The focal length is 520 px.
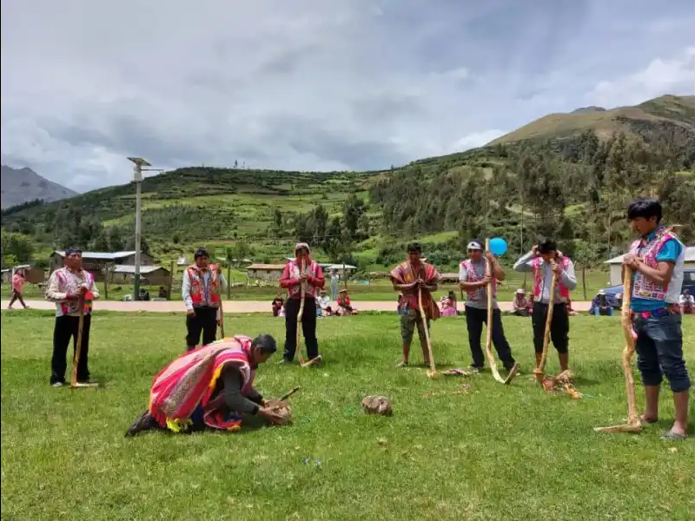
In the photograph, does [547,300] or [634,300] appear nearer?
[634,300]

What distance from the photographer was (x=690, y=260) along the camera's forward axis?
24.6 m

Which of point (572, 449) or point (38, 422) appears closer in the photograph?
point (572, 449)

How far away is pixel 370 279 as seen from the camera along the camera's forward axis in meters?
60.8

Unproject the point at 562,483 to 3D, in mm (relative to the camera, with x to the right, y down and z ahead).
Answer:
(1816, 1883, 4399)

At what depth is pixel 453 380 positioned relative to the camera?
836cm

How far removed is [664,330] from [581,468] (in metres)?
1.74

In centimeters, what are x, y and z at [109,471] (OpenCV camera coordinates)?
(-220, 194, 480)

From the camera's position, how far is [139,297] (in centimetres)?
3546

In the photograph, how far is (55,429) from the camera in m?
6.15

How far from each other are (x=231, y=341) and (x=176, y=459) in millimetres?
1490

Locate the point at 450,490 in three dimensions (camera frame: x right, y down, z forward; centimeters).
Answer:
(85, 191, 432)

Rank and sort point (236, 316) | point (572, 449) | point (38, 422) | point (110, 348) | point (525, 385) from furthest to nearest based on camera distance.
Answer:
point (236, 316), point (110, 348), point (525, 385), point (38, 422), point (572, 449)

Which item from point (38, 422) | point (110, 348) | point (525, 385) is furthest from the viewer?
point (110, 348)

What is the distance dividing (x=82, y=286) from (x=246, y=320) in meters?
12.1

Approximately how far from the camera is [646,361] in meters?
5.64

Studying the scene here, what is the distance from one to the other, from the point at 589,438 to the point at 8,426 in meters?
6.67

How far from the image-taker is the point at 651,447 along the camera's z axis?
16.7 feet

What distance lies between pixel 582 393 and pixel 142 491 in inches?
235

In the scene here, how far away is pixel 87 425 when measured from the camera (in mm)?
6298

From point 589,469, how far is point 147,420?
465 centimetres

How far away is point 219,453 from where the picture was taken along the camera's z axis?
520cm

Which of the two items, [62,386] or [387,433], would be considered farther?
[62,386]
